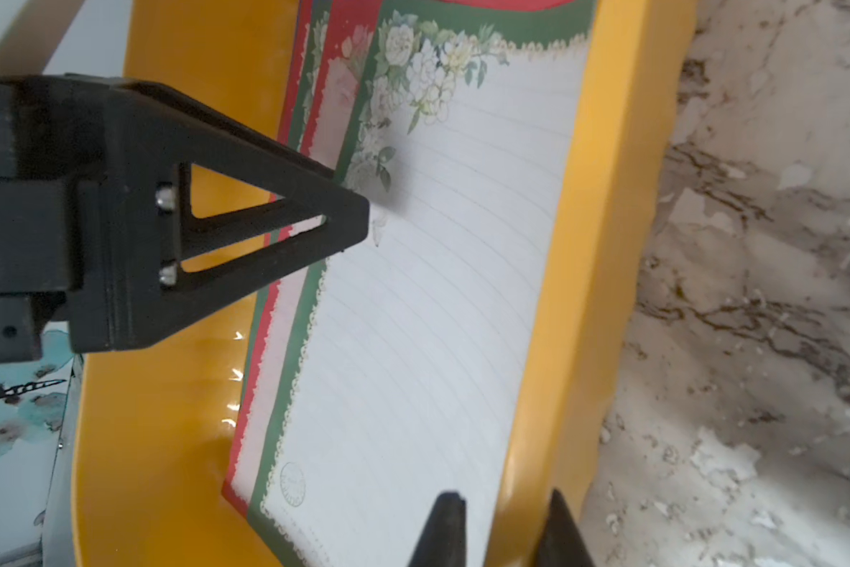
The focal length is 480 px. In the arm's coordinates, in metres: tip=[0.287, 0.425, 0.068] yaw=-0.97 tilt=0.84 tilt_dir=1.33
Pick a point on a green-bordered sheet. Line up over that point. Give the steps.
Green-bordered sheet: pixel (425, 305)
Going straight down, the gripper lands at: (612, 452)
Gap right in the picture ≈ -0.065 m
Gap up in the picture ≈ 0.041 m
Picture right, in the arm's axes = (cos(yaw), sin(yaw)) = (cos(-0.97), sin(-0.97)) = (0.565, -0.825)
Picture up, in the arm's axes = (-sin(yaw), cos(yaw)) = (0.825, 0.565)
Move = gap right × picture right + gap up × picture up = -0.065 × (0.565, -0.825) + 0.041 × (0.825, 0.565) = (-0.003, 0.077) m
New position = tip + move = (0.287, 0.425) + (-0.003, 0.077) = (0.284, 0.502) m
Distance to move = √((-0.003)² + 0.077²) = 0.077 m
Lined up to begin with (within 0.02 m)? 0.077 ≥ 0.02, so no
